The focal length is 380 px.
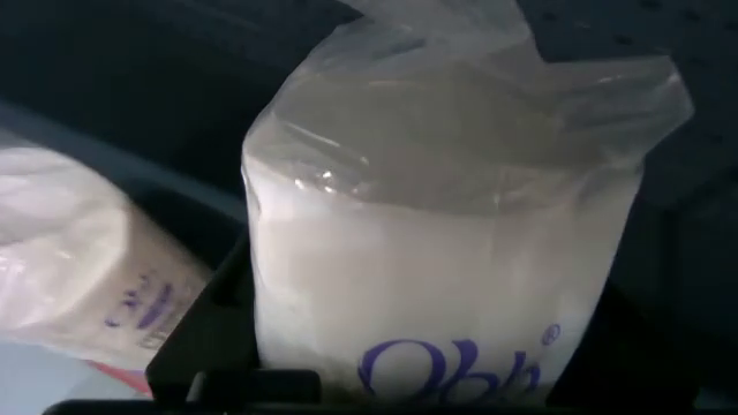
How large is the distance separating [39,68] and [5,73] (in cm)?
3.5

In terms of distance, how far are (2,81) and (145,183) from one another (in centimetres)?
23.2

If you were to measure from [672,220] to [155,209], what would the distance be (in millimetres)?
468

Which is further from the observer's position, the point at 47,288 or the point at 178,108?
the point at 178,108

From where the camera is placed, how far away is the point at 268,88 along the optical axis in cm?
40.0

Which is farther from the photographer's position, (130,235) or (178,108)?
(178,108)

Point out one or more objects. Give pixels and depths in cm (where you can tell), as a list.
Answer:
- white pack (80, 277): 13.6 cm
- held pack (449, 254)

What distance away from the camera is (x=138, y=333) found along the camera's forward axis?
0.179 metres

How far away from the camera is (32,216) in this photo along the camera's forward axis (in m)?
0.137

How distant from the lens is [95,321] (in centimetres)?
14.8

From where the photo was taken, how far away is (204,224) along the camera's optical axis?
1.090 feet

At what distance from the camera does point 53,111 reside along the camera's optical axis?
1.293ft

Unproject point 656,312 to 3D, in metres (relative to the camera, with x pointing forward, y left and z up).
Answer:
(0.302, -0.234, -0.086)

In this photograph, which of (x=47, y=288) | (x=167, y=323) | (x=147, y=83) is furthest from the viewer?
(x=147, y=83)

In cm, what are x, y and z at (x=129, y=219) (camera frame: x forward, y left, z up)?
(15.3, 9.8, -0.5)

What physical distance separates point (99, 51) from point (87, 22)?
47 mm

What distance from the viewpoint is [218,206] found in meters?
0.338

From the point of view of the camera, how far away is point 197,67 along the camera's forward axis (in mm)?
421
